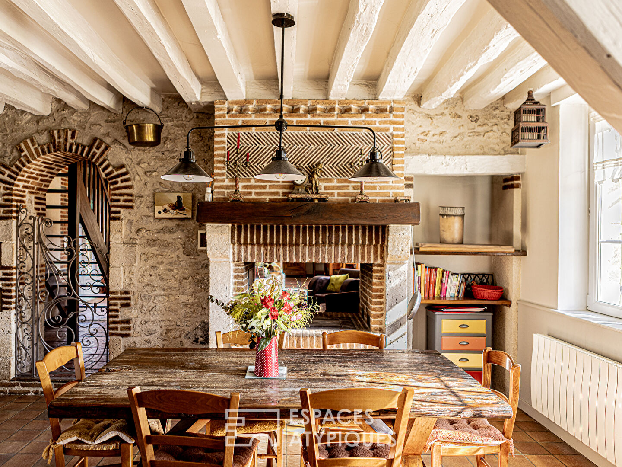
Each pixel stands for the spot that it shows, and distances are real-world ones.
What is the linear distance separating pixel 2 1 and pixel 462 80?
9.68 ft

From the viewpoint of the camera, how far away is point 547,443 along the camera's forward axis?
3338 millimetres

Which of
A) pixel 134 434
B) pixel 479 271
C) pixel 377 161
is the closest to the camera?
pixel 134 434

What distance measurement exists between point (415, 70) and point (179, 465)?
282 cm

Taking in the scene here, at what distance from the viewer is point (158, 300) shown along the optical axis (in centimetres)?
431

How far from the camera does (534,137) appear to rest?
3.34 meters

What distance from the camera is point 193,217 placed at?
14.1 ft

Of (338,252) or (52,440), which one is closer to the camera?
(52,440)

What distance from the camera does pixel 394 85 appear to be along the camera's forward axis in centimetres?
349

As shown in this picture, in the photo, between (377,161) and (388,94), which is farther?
(388,94)

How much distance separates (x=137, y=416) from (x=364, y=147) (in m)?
2.80

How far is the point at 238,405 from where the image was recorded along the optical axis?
1.88m

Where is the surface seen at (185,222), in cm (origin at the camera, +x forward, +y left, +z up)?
(431, 124, 11)

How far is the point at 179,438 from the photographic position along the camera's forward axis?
1.79 meters

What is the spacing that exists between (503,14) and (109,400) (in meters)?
2.16

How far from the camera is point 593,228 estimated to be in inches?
135

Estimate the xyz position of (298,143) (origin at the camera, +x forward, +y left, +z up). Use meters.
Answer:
(3.87, 0.11, 0.79)

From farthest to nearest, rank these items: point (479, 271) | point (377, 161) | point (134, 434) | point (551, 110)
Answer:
point (479, 271) > point (551, 110) > point (377, 161) > point (134, 434)

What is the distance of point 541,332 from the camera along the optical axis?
146 inches

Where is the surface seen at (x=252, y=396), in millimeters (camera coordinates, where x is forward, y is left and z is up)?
(2137, 287, -791)

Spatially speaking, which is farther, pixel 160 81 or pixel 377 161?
pixel 160 81

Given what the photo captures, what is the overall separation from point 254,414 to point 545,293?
280 centimetres

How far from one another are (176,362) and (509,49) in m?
3.09
